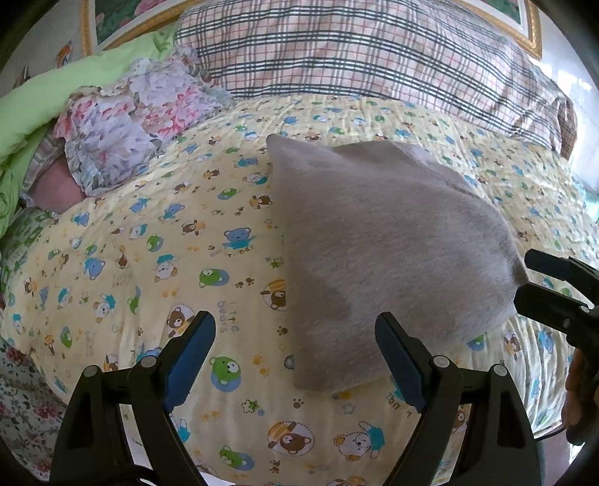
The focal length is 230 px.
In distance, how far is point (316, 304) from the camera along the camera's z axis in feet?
0.448

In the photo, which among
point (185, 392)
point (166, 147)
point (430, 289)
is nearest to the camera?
point (185, 392)

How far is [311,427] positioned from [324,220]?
0.476 feet

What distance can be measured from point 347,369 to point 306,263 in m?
0.072

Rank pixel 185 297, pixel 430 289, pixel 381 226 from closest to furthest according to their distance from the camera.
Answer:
pixel 430 289 → pixel 381 226 → pixel 185 297

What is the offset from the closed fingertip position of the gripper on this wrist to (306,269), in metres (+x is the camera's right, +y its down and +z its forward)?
(0.008, -0.023, 0.017)

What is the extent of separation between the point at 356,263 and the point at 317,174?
0.329 feet

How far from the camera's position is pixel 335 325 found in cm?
12.9

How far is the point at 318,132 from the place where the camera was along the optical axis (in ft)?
1.255

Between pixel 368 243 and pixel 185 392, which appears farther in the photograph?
pixel 368 243

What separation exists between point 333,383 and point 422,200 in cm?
15.3

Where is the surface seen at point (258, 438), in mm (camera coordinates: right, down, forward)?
(-24, 127, 118)

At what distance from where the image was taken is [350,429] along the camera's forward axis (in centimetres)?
11.8

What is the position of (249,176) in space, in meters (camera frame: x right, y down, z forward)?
(-0.064, -0.107, 0.313)

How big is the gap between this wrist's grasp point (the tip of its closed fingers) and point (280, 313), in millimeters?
48

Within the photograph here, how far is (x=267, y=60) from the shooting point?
1.402 ft

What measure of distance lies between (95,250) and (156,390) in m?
0.274

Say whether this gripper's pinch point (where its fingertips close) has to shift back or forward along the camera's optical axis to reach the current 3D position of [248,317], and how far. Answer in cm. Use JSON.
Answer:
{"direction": "forward", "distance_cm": 4.2}

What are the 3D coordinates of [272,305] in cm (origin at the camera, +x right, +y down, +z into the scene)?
(-1.8, 4.3, 18.0)

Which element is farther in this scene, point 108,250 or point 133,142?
point 133,142

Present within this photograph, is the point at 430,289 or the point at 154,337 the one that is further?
the point at 154,337

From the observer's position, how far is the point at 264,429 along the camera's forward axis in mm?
121

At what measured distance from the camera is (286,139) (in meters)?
0.286

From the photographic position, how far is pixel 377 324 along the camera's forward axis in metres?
0.110

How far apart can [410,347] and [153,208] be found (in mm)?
333

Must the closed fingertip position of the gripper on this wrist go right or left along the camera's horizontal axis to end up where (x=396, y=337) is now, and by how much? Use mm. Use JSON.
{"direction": "right", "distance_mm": 44}

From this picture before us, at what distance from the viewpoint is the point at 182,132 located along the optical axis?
0.422 m
